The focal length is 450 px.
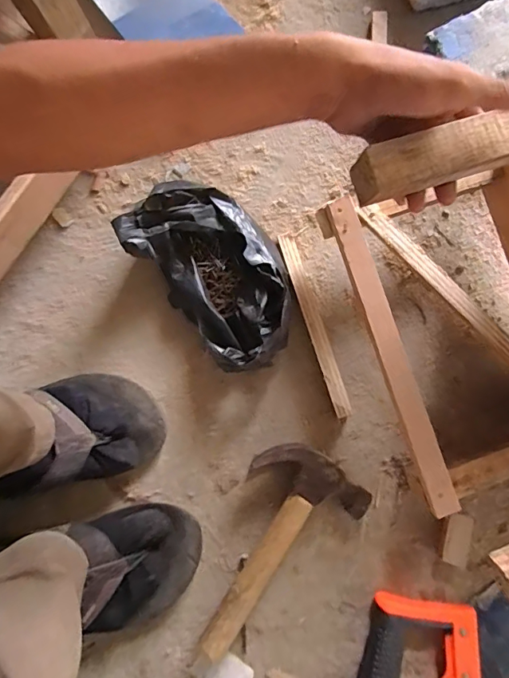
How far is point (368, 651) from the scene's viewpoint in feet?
1.667

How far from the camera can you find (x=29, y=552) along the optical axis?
41.2cm

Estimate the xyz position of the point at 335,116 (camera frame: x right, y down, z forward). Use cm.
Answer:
(5.5, -15.2, 27.9)

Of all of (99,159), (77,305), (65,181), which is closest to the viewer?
(99,159)

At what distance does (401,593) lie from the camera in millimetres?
521

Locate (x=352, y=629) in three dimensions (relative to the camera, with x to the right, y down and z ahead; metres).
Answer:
(0.104, 0.294, 0.519)

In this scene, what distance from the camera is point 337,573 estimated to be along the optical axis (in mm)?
523

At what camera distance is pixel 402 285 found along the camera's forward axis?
21.09 inches

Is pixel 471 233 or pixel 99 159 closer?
pixel 99 159

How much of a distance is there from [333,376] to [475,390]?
0.554 ft

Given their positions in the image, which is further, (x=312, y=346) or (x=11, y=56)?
(x=312, y=346)

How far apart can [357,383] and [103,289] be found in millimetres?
328

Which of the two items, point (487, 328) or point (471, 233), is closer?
point (487, 328)

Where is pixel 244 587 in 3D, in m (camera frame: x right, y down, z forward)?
(-0.008, 0.242, 0.499)

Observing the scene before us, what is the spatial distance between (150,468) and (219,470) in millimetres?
78

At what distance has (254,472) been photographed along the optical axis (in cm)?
53.5

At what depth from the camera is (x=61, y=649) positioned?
0.313 m

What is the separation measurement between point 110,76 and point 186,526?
0.435 m

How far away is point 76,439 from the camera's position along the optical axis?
1.618ft

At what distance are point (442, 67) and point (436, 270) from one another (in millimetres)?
234

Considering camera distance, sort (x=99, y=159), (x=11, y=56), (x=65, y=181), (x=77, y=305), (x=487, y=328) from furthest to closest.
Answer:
(x=77, y=305), (x=65, y=181), (x=487, y=328), (x=99, y=159), (x=11, y=56)

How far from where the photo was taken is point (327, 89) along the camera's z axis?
0.260 metres

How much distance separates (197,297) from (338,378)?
18.5 cm
